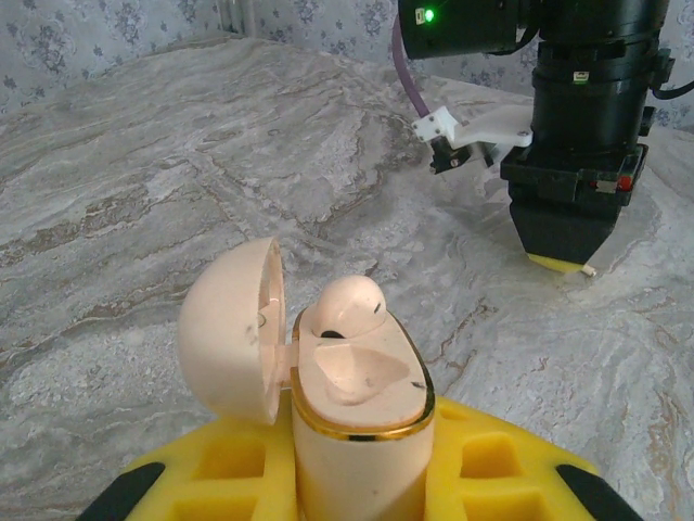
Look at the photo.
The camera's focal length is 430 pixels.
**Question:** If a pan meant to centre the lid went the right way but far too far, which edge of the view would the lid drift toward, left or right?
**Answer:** right

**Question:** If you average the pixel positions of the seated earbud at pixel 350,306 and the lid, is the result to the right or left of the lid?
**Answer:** right

